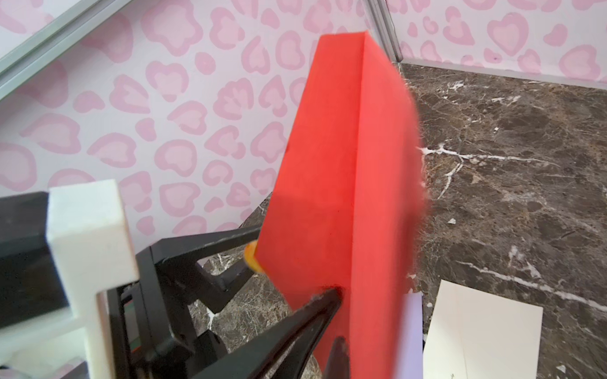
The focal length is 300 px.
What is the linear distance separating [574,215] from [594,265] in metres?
0.060

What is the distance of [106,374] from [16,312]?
0.037m

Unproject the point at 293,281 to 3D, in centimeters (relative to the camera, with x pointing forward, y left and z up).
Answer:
(15.9, 0.4, -4.5)

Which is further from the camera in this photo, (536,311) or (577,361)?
(536,311)

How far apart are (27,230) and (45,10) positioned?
50.3 centimetres

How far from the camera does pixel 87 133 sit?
1.730 feet

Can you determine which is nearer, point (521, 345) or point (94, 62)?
point (521, 345)

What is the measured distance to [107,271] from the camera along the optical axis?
0.102 metres

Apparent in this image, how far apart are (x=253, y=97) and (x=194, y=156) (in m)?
0.160

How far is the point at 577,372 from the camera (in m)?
0.247

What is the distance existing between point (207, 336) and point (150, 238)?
0.533 m

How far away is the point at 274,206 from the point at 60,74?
49.9 cm

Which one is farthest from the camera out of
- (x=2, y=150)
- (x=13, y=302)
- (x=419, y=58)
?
(x=419, y=58)

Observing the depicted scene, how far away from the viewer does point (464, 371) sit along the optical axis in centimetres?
29.8

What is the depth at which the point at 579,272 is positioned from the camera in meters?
0.284

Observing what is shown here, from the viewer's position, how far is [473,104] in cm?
49.3

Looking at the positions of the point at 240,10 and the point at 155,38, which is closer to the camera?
the point at 155,38

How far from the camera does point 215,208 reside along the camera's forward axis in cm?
67.9

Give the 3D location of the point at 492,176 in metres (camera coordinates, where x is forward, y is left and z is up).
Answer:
(0.399, -0.279, 0.018)

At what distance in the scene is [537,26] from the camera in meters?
0.424

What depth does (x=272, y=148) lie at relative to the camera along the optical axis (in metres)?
0.690

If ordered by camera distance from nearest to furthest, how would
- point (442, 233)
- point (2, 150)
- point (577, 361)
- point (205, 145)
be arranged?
1. point (577, 361)
2. point (442, 233)
3. point (2, 150)
4. point (205, 145)

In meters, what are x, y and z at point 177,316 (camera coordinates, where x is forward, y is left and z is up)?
(0.160, 0.061, -0.059)
